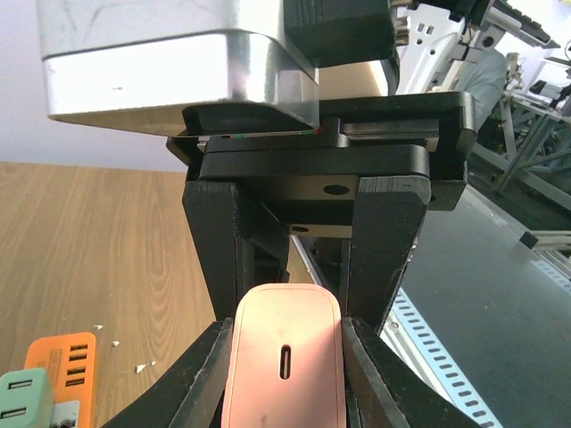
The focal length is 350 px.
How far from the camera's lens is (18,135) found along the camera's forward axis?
56.2 cm

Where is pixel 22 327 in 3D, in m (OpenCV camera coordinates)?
(-0.246, 0.104, 0.326)

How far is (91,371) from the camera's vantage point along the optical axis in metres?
0.278

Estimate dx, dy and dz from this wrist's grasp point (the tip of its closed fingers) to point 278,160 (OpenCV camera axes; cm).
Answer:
(-0.2, -5.1, 0.9)

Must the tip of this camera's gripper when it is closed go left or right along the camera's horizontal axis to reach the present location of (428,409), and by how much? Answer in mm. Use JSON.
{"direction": "right", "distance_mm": 22}

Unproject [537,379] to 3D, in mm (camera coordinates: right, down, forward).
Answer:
(308, 197, 422)

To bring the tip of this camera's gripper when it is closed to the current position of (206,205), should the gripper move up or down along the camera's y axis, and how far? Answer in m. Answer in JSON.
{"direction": "up", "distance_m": 0.038}

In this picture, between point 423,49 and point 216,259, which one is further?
point 423,49

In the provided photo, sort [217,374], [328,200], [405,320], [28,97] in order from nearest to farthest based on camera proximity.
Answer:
[217,374], [328,200], [405,320], [28,97]

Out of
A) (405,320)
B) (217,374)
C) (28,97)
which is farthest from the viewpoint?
(28,97)

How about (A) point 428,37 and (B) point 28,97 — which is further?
(B) point 28,97

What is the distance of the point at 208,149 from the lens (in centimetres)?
11.3

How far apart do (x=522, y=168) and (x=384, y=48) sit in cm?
406.2

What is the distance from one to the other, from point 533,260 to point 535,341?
0.250m

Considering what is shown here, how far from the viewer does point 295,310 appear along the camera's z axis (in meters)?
0.093

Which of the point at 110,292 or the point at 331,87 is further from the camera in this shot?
the point at 110,292

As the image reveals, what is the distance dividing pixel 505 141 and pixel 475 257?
3639 millimetres

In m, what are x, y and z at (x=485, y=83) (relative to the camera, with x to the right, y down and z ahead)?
(0.869, -0.580, 1.495)

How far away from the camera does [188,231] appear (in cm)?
50.2

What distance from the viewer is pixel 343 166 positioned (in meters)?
0.099

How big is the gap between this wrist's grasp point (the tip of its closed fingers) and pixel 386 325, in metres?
0.379

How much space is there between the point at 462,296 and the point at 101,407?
1.589 feet

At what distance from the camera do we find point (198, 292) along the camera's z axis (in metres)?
0.413

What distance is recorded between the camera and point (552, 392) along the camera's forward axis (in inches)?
16.19

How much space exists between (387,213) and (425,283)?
483mm

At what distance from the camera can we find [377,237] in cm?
9.6

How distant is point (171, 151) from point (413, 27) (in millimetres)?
356
